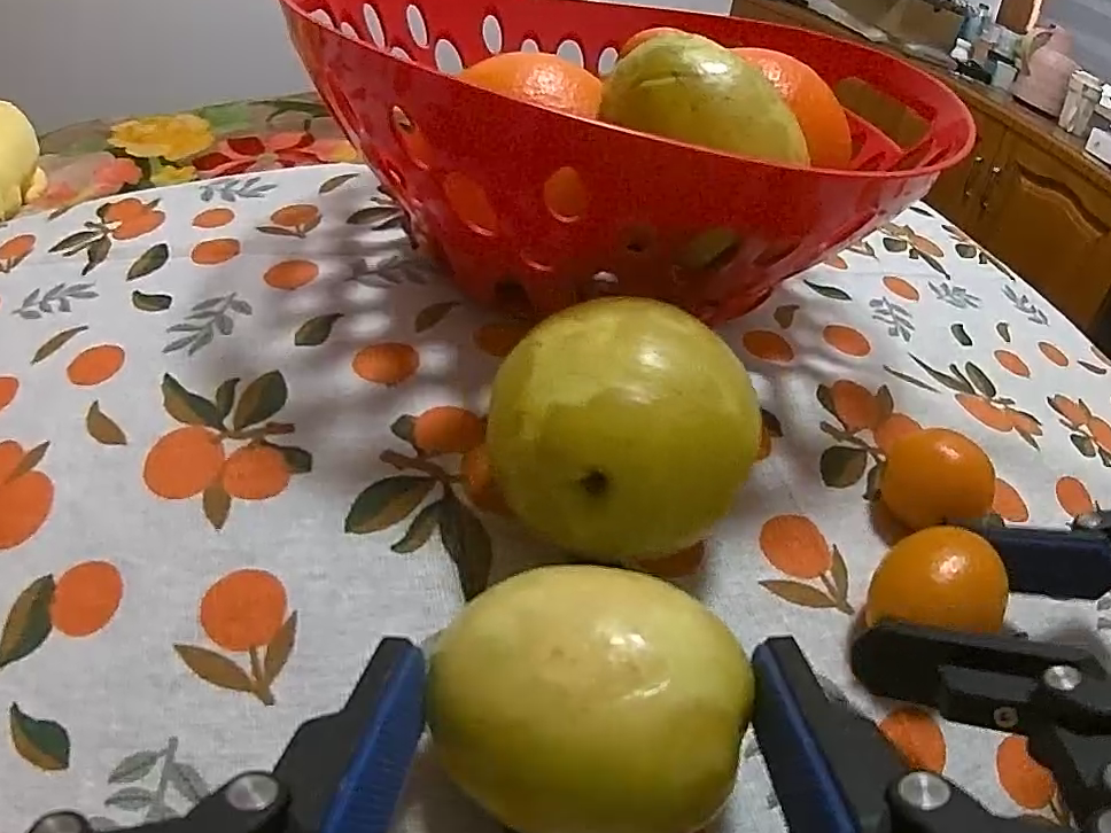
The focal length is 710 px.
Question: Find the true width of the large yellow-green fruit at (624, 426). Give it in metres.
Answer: Close to 0.057m.

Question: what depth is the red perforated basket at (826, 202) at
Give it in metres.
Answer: Roughly 0.158m.

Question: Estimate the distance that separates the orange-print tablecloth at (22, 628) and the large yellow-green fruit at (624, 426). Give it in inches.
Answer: Best guess: 5.9in.

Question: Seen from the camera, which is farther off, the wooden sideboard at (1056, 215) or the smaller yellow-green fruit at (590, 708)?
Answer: The wooden sideboard is further.

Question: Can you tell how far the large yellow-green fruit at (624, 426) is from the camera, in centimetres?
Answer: It's roughly 13.4cm from the lens.

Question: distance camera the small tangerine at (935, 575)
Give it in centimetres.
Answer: It's 14.9cm away.

